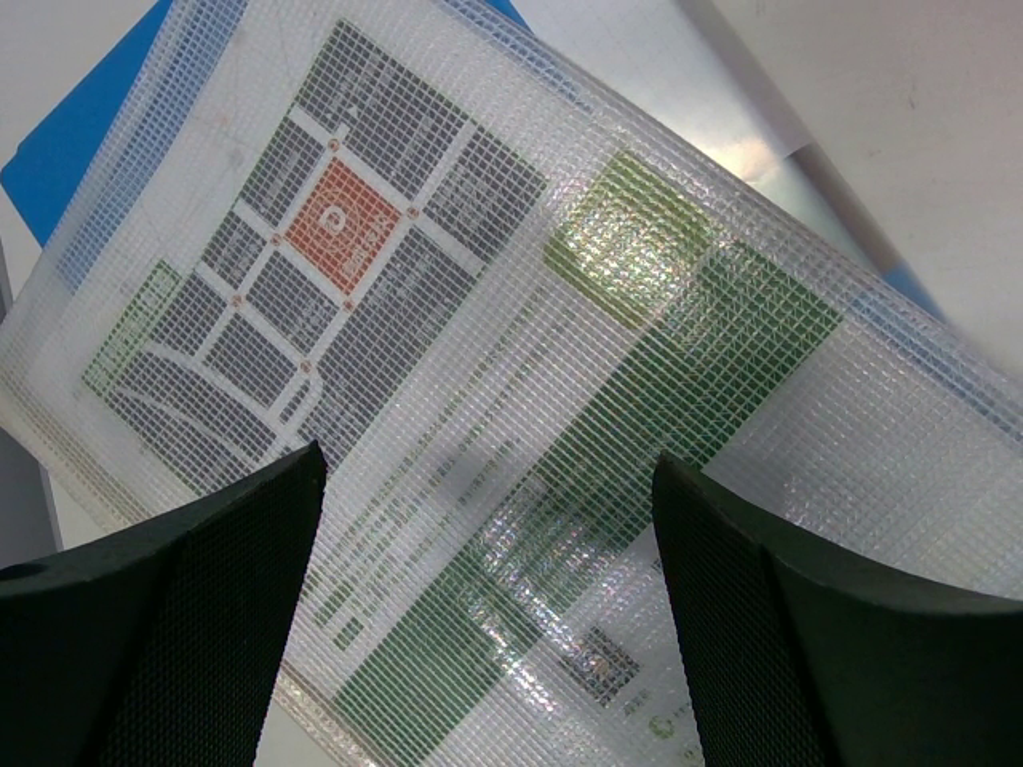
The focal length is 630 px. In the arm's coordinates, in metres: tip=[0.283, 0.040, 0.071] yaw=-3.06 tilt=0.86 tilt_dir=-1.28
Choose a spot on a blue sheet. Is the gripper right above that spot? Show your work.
Blue sheet: at (64, 144)
Where the gripper would land: (528, 437)
Offset right in the image ≈ -0.187 m
Offset up in the image ≈ 0.106 m
Image right, in the arm's axes = (cos(yaw), sin(yaw)) = (cos(-3.06), sin(-3.06)) = (-0.997, -0.082)
Image up, in the arm's axes = (-sin(yaw), cos(yaw)) = (0.082, -0.997)
Move = offset right × image right + offset up × image up = -0.187 × (-0.997, -0.082) + 0.106 × (0.082, -0.997) = (0.195, -0.090) m
New position = tip + move = (0.283, 0.040) + (0.195, -0.090) = (0.478, -0.050) m
Length of the move = √(0.195² + (-0.090)²) = 0.215 m
Lined up (within 0.02 m)? 0.215 ≥ 0.02, so no
